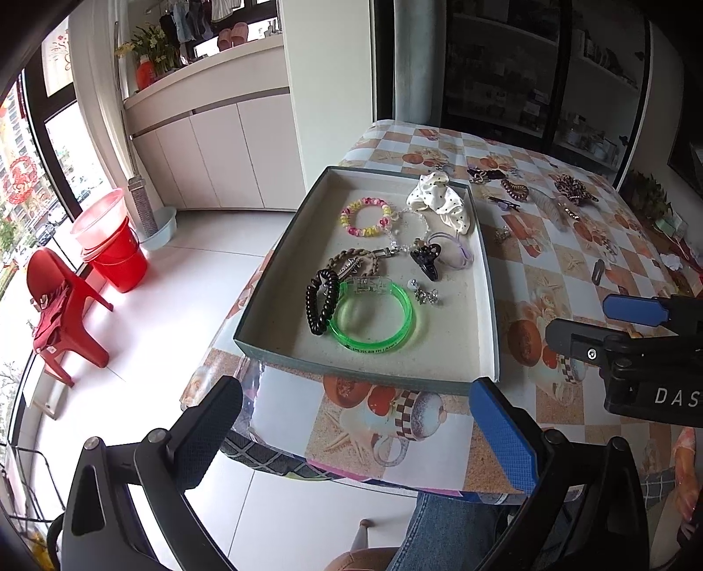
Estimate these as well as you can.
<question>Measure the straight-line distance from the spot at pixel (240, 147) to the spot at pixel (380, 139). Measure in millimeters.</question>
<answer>756 millimeters.</answer>
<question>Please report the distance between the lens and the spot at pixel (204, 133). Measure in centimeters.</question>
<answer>90.5 centimeters.</answer>
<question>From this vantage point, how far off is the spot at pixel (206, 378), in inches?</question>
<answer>8.7 inches.</answer>
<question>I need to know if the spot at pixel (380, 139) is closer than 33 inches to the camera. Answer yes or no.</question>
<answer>Yes.</answer>
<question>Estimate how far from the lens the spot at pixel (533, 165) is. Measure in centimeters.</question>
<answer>49.0 centimeters.</answer>
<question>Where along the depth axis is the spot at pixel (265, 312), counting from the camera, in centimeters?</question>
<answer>24.3 centimeters.</answer>
